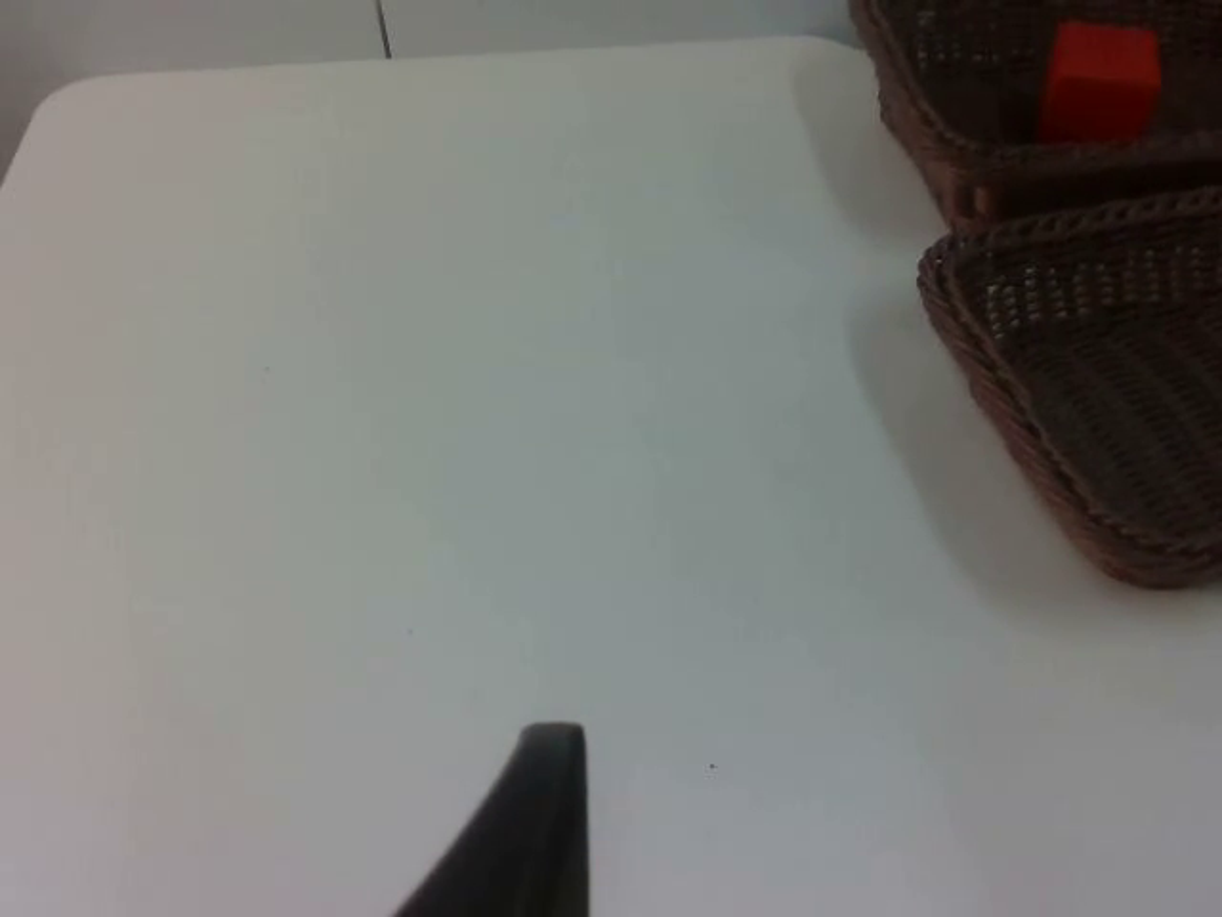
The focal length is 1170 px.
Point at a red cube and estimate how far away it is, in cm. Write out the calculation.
Location: (1102, 81)
Edges: (1045, 80), (1157, 91)
Size in the image = √((1157 − 1045)² + (91 − 80)²) = 113 px
True size ≈ 5.4 cm
Depth = focal length × true size / size in the image = 1170 × 5.4 / 113 = 55.9 cm
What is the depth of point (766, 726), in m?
0.44
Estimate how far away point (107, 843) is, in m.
0.41
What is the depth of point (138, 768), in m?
0.43
